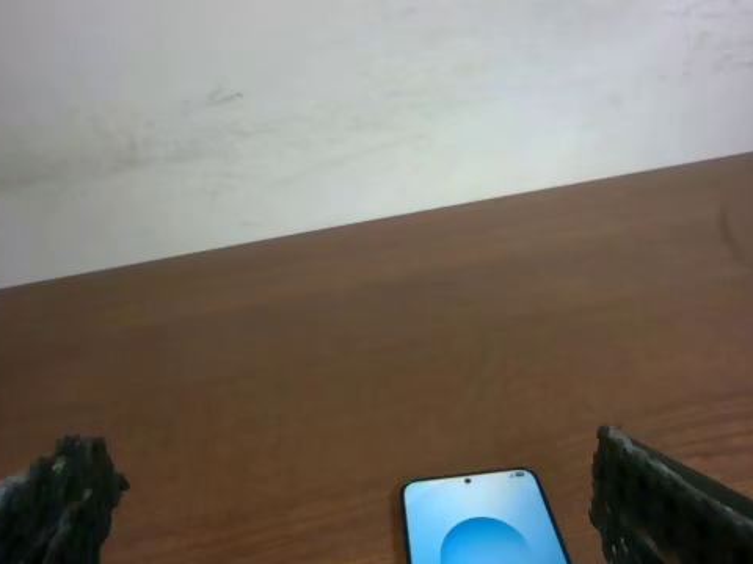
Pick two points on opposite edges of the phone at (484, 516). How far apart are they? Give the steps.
Physical size: about 7.4 cm
Endpoints: (405, 516), (551, 516)
Apparent size = 551 - 405 = 146 px
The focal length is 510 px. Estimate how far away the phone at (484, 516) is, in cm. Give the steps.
Depth = focal length * physical size / apparent size = 510 * 7.4 / 146 = 25.8 cm
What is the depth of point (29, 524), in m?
0.072
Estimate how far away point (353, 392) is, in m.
0.367
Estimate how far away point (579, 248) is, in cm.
50.4
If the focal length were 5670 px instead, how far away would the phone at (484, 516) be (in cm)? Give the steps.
Depth = focal length * physical size / apparent size = 5670 * 7.4 / 146 = 287.4 cm
